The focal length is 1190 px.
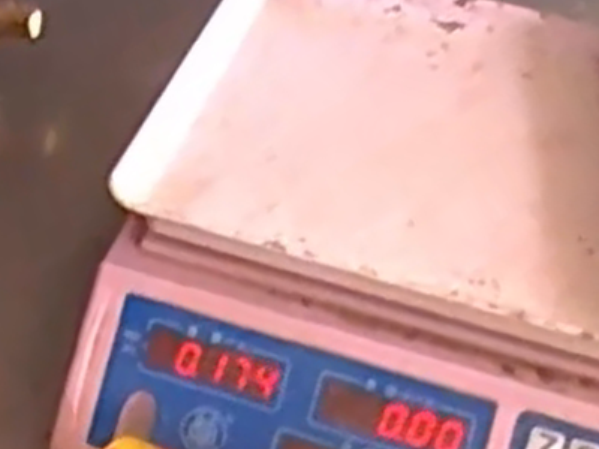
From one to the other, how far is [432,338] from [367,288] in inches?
1.84

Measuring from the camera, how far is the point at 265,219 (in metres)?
0.560

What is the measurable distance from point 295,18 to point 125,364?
0.243 m

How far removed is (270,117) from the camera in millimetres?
629

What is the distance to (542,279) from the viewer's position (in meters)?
0.553

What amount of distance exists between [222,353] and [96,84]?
34.9 centimetres

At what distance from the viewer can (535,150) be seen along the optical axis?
62.7cm

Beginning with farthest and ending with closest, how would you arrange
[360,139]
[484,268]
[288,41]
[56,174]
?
[56,174]
[288,41]
[360,139]
[484,268]

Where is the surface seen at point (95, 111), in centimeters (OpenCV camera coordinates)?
(-15.1, -8.4, 87.5)

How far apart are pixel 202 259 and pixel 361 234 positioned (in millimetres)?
78

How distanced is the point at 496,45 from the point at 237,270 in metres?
0.223

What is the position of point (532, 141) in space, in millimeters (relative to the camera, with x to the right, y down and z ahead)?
(120, -43, 631)

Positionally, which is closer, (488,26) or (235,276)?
(235,276)

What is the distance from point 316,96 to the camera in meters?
0.648

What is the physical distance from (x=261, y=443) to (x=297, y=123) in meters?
0.169

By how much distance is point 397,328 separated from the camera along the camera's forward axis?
564mm

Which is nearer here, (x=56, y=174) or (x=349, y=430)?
(x=349, y=430)

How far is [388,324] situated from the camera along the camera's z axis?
0.564 meters

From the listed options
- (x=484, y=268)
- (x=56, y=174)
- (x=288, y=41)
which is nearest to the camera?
(x=484, y=268)

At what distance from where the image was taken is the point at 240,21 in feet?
2.243

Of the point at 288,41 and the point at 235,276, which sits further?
the point at 288,41

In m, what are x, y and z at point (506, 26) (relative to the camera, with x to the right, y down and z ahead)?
(0.120, -0.115, 0.702)

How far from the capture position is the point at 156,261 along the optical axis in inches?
22.78
